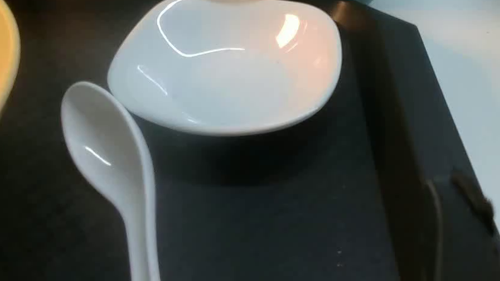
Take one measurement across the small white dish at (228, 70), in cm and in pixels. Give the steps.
Actual size ≈ 12.4 cm
Edges: (115, 55), (339, 75)
Apparent size = √((339 - 115)² + (75 - 55)²) = 225 px
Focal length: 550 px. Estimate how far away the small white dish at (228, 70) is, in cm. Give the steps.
Depth = focal length · actual size / apparent size = 550 · 12.4 / 225 = 30.3 cm
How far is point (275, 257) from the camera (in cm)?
23.3
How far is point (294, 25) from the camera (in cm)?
34.9
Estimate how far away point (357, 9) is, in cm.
36.4
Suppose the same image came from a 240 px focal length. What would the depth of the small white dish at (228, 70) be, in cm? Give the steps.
Depth = focal length · actual size / apparent size = 240 · 12.4 / 225 = 13.2 cm
